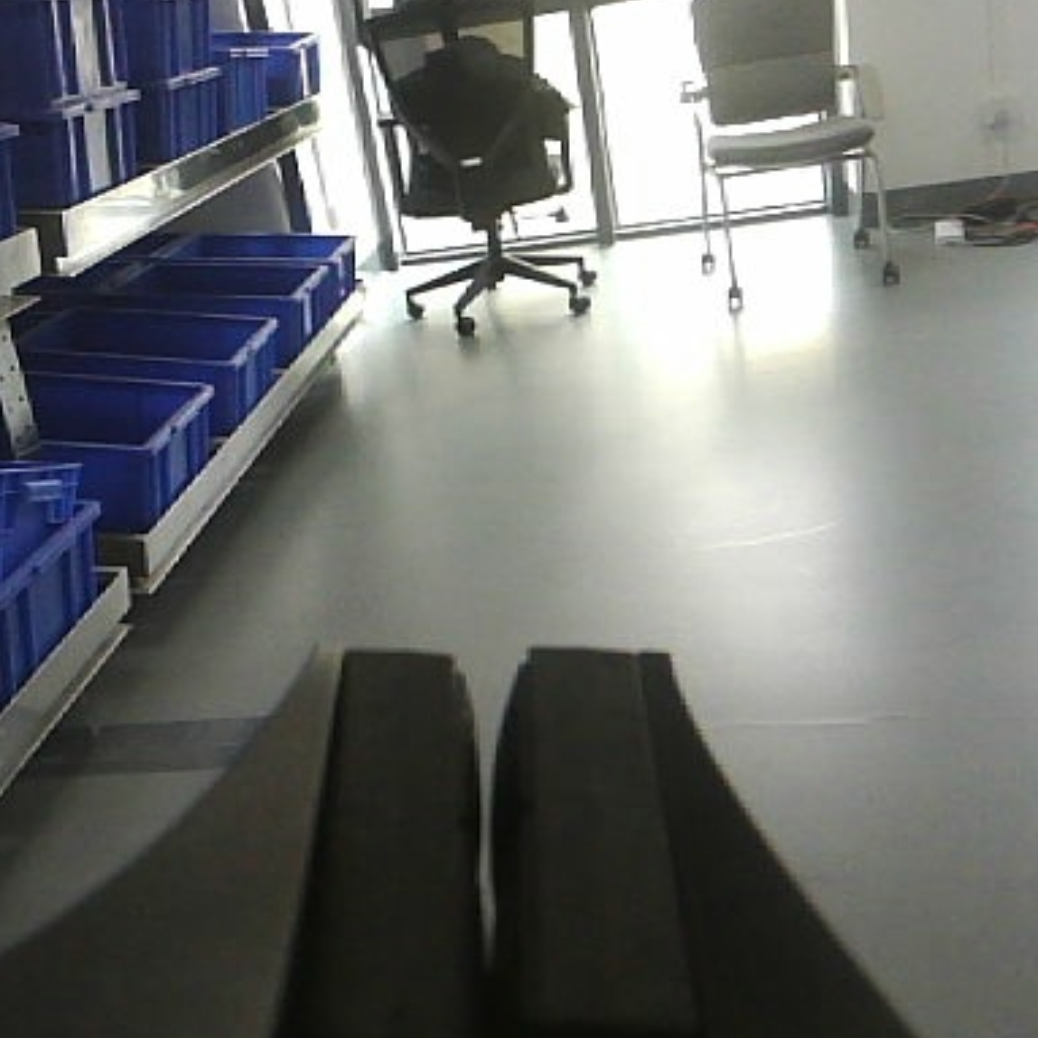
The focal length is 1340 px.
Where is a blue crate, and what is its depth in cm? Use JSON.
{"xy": [182, 109], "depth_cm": 251.5}
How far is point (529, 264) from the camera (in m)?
4.158
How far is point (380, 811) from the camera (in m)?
0.096
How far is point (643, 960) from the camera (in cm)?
8.0
